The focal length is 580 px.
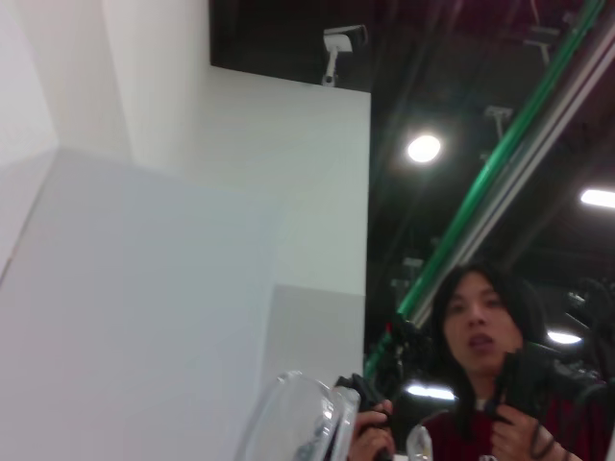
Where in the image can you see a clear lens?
(298, 423)

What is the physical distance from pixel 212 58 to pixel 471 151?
2.22 metres

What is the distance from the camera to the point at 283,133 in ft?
8.70

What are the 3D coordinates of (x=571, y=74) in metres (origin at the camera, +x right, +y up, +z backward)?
(1.387, 0.816, -3.039)

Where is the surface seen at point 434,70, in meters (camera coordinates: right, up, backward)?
(0.866, 1.055, -3.820)

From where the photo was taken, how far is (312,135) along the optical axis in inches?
105.71

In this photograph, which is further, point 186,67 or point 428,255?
point 428,255

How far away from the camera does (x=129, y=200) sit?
100.0 cm

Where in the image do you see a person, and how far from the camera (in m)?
(479, 385), 1.122 m

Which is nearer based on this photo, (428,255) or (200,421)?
(200,421)

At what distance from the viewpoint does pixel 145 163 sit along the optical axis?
1.80 m

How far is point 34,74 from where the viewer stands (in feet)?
2.98

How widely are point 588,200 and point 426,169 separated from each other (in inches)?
45.53

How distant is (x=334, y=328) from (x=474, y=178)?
2.71m

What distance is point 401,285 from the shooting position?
5717 mm

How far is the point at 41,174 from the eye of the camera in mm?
958

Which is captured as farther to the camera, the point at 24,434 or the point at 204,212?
the point at 204,212

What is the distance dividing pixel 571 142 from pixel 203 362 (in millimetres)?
3688

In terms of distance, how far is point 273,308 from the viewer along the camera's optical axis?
215.2cm
